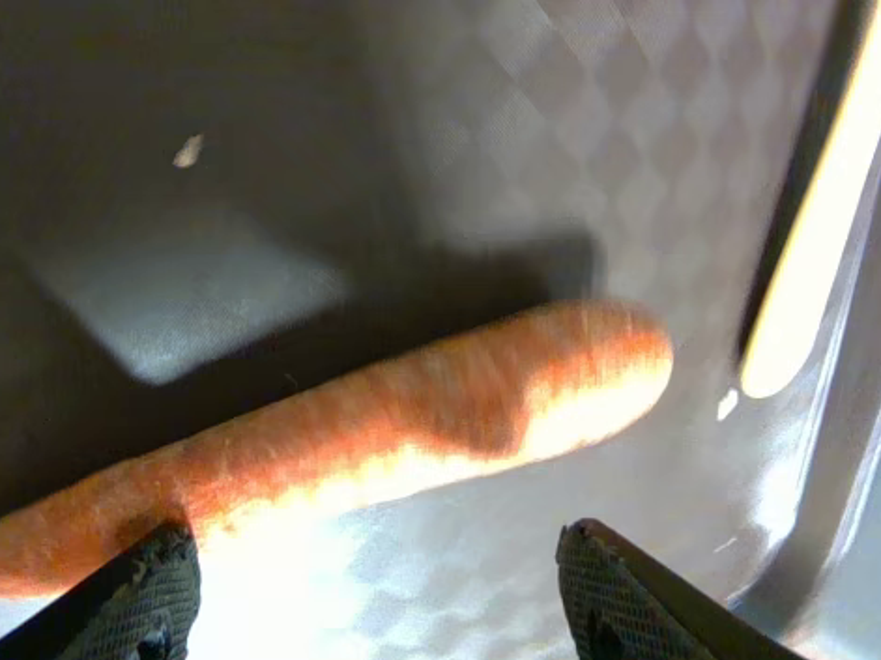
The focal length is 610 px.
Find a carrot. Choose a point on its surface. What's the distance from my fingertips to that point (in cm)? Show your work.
Where the fingertips would meet: at (367, 552), depth ≈ 9.5 cm
Carrot: at (524, 389), depth ≈ 10.3 cm
Forward = object depth − fingertip depth = 10.3 − 9.5 = 0.8 cm
Right of the fingertips ≈ 2.7 cm
Down from the fingertips ≈ -2.5 cm
Total distance = √(forward² + right² + down²) = √(0.8² + 2.7² + (-2.5)²) = 3.8 cm
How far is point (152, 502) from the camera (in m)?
0.092
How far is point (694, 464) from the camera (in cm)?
18.0
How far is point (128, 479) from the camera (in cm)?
9.3
